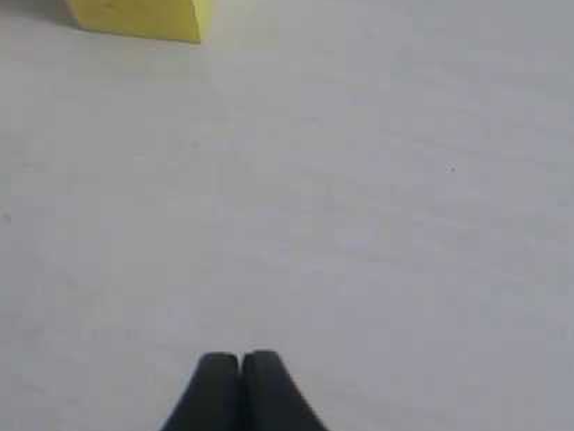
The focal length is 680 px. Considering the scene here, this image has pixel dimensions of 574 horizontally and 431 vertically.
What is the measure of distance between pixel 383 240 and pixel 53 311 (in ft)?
0.474

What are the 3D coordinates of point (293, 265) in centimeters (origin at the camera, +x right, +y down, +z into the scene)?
(0.3, 2.1, 29.4)

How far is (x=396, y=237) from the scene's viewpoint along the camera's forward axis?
29.8cm

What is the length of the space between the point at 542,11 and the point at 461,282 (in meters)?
0.136

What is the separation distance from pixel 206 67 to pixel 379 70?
0.264 feet

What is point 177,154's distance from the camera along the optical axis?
0.309 m

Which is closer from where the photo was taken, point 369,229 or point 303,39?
point 369,229

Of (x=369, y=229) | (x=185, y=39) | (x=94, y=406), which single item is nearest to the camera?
(x=94, y=406)

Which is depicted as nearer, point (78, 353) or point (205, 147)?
point (78, 353)

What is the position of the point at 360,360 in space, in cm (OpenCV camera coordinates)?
(2.9, 5.9, 28.3)

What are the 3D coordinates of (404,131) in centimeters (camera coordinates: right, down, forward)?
(5.2, -3.7, 31.3)

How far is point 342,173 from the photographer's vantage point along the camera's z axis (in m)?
0.307

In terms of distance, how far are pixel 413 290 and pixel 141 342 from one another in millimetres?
115

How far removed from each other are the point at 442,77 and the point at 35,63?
0.192m

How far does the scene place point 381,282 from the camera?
292 mm

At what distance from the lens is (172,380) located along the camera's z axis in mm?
280

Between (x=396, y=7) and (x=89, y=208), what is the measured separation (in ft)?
0.563

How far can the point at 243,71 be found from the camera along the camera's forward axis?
1.055ft

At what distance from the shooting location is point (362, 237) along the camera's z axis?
298 millimetres

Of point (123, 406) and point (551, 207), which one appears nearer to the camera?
point (123, 406)

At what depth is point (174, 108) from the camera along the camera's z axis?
0.316m

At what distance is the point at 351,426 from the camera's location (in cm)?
27.5

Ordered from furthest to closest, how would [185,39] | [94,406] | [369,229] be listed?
1. [185,39]
2. [369,229]
3. [94,406]
